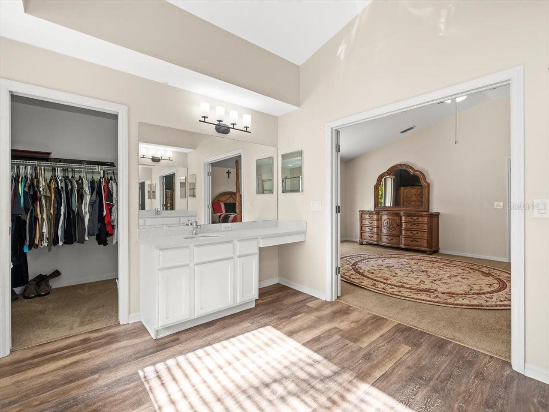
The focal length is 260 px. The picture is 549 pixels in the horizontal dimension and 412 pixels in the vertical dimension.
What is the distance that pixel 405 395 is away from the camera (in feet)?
5.40

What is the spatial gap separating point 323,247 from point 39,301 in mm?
3420

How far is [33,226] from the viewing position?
9.35 ft

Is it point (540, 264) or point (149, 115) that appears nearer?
point (540, 264)

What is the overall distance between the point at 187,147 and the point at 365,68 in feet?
6.93

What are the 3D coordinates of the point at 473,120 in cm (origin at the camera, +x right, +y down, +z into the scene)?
(420, -181, 558)

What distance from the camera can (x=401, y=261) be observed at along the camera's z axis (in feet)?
16.9

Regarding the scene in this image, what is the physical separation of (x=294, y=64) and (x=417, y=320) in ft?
11.0

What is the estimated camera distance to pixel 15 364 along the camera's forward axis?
76.9 inches

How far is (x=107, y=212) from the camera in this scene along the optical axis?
3322 millimetres

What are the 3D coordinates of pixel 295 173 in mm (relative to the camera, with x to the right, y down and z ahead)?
(281, -441, 3572)

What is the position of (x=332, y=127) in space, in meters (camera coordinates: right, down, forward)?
(0.68, -0.93, 3.10)

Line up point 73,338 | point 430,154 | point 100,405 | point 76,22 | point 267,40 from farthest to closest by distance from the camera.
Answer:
1. point 430,154
2. point 267,40
3. point 73,338
4. point 76,22
5. point 100,405

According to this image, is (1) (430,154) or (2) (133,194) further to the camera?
(1) (430,154)

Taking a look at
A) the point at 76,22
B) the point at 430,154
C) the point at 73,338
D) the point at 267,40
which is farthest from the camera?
the point at 430,154

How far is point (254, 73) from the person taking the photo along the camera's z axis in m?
3.09

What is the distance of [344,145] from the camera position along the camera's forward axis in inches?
259

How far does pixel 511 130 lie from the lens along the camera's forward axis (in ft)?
6.11

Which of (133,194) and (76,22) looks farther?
(133,194)

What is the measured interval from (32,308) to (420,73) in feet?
15.1

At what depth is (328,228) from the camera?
3.16m

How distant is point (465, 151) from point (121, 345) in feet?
22.4

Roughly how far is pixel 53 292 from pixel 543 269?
500 centimetres
